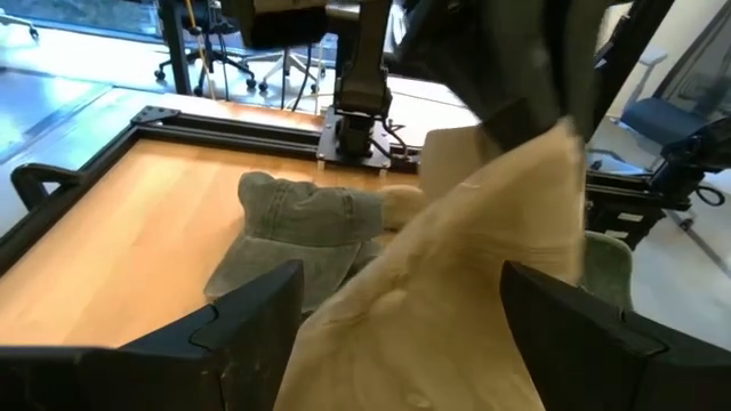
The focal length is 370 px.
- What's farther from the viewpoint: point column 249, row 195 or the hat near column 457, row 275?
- Point column 249, row 195.
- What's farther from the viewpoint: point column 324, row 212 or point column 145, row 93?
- Point column 145, row 93.
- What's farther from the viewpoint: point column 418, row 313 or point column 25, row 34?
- Point column 25, row 34.
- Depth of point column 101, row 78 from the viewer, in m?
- Approximately 2.64 m.
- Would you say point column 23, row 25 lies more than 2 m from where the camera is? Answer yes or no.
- Yes.
